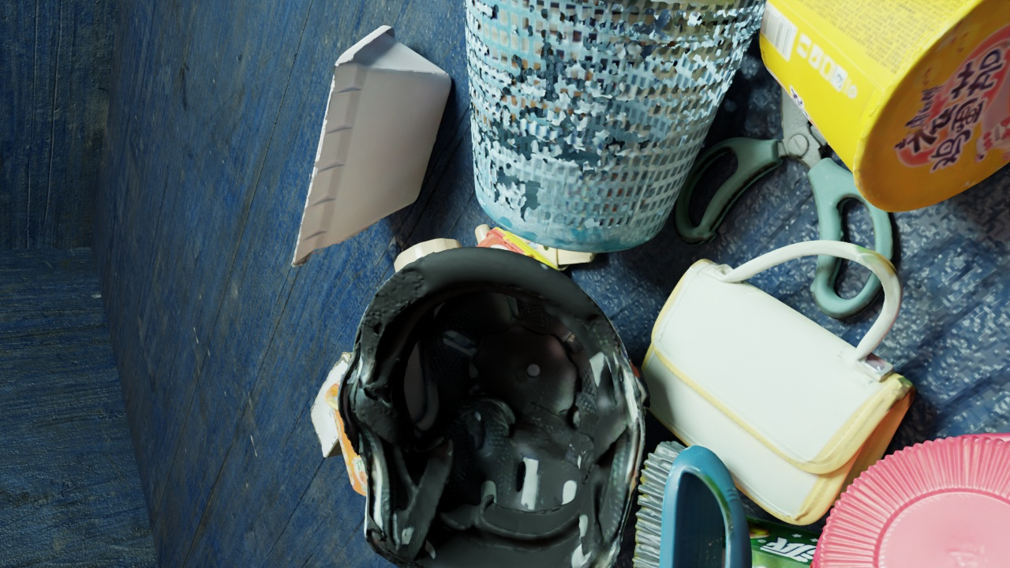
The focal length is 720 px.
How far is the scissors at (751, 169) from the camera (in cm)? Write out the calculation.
Edge pixels: (714, 144), (857, 313)
Physical span across the line of sight: about 15.3 cm
Apparent span = sqrt((857 - 714)^2 + (313 - 144)^2) = 221 px
Depth = focal length * physical span / apparent span = 720 * 15.3 / 221 = 49.8 cm
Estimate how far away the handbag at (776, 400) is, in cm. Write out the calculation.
Edge pixels: (803, 241), (801, 526)
Physical span across the line of sight: about 18.6 cm
Apparent span = sqrt((803 - 801)^2 + (526 - 241)^2) = 285 px
Depth = focal length * physical span / apparent span = 720 * 18.6 / 285 = 47.0 cm
